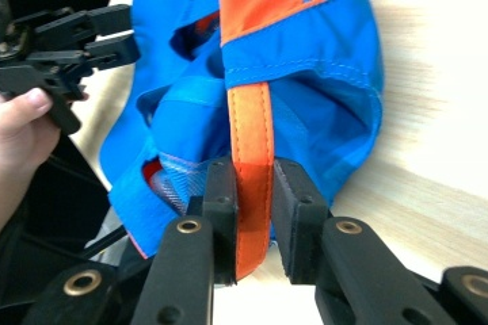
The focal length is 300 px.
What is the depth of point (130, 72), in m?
0.322
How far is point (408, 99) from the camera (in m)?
0.118
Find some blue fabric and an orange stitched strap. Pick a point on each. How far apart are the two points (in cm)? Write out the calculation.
Blue fabric: at (316, 58), depth ≈ 11.4 cm
Orange stitched strap: at (250, 104), depth ≈ 10.4 cm
Difference across the image ≈ 3.3 cm
Depth difference = 11.4 − 10.4 = 1.0 cm
Distance = √(difference across the image² + depth difference²) = √(3.3² + 1.0²) = 3.4 cm
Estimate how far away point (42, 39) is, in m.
0.268
